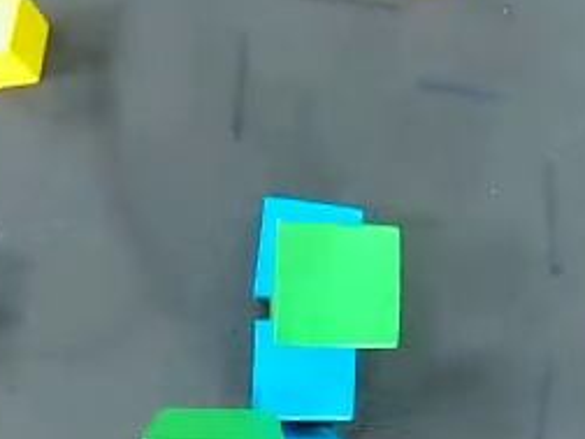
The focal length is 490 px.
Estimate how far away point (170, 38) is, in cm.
17.6
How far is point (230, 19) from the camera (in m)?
0.17
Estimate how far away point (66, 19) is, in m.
0.18
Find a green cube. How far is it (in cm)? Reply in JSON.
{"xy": [337, 286], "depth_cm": 11.2}
